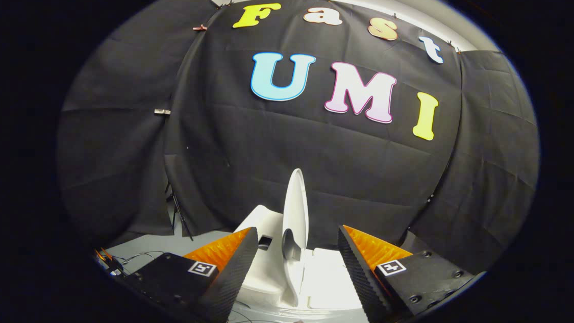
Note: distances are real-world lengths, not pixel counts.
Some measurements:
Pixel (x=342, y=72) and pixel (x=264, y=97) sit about 44.8cm from each other.
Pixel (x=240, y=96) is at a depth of 83.0cm.
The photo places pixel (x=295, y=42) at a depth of 69.8cm.
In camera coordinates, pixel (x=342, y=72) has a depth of 71.2cm.
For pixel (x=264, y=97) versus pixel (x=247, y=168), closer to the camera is pixel (x=264, y=97).
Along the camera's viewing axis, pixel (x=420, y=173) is 76.0cm out.
